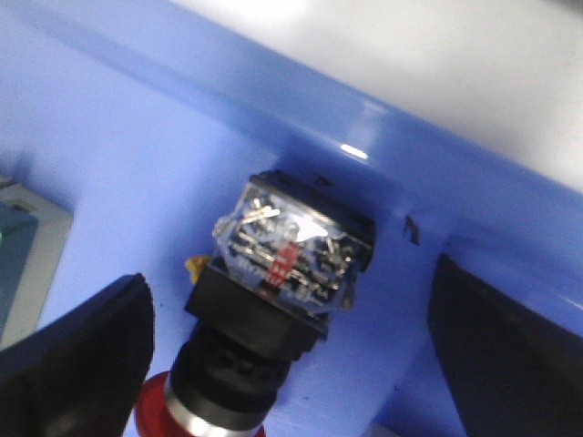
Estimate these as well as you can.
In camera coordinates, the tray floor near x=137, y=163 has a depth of 14 centimeters.
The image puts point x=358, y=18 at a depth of 13 centimeters.
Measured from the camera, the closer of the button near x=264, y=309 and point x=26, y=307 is the button near x=264, y=309.
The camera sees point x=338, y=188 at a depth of 13 centimeters.
